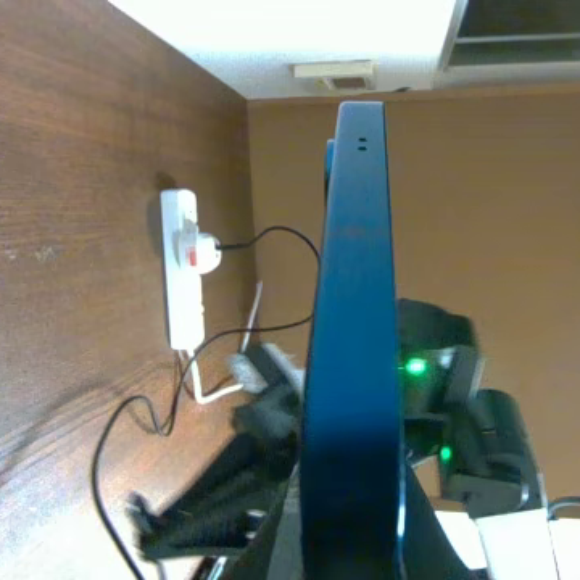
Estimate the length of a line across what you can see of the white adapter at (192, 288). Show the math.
True size ≈ 20.9 cm
Edges: (188, 191), (196, 347)
Size in pixels = √((196 − 188)² + (347 − 191)²) = 156 px
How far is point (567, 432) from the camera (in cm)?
103.8
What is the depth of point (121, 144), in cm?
56.7
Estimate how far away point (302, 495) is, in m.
0.065
